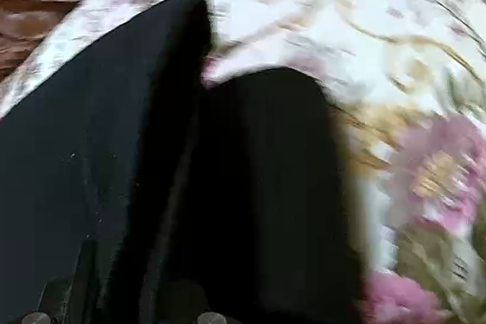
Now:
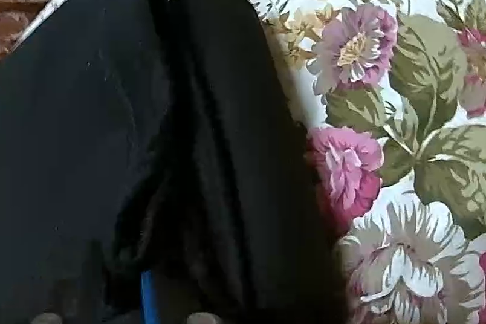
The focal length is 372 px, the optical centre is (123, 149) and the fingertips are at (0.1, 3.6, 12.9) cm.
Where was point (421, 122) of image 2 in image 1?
out of view
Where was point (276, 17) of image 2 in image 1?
[347, 101]
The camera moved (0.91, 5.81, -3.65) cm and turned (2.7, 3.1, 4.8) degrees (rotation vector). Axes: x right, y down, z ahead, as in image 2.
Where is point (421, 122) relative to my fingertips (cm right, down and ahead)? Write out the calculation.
Match in image 1: out of view, so can't triangulate
Depth by eye ≈ 12.0 cm
Right of the camera ≈ 12.6 cm
Down from the camera ≈ -1.2 cm
From the fingertips = (right, down, depth) - fingertips = (12.6, -1.2, 12.0) - (0.1, 3.6, 12.9) = (12.5, -4.8, -0.9) cm
Between the fingers? no
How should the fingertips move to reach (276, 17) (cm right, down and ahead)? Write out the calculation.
Match in image 1: (347, 101)
Lens distortion: too large to triangulate
Depth by eye ≈ 20.9 cm
Right of the camera ≈ 9.6 cm
Down from the camera ≈ -8.3 cm
From the fingertips = (right, down, depth) - fingertips = (9.6, -8.3, 20.9) - (0.1, 3.6, 12.9) = (9.5, -11.9, 8.0) cm
Between the fingers? no
